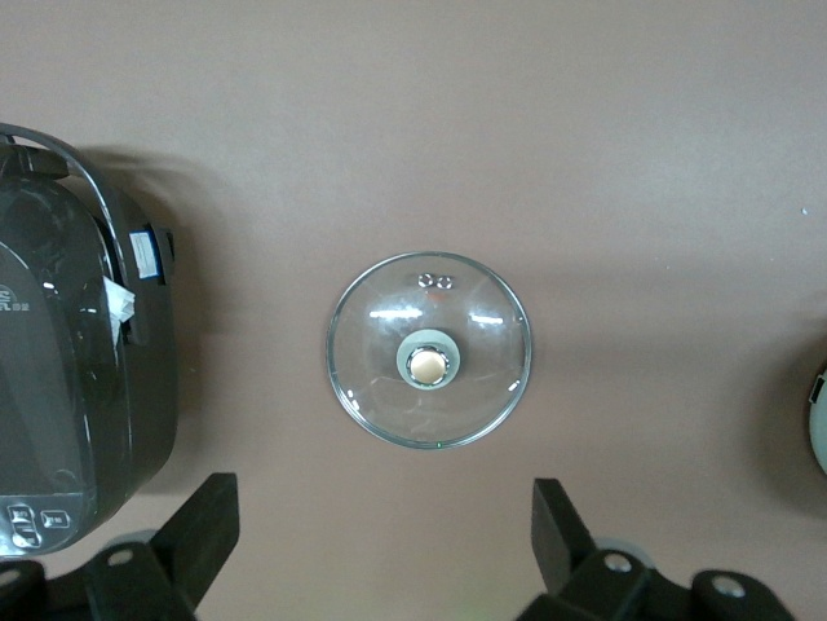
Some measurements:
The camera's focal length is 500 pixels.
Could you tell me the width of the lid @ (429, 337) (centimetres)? 24.0 centimetres wide.
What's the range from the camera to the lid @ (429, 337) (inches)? The lid @ (429, 337) sits about 22.0 inches away.
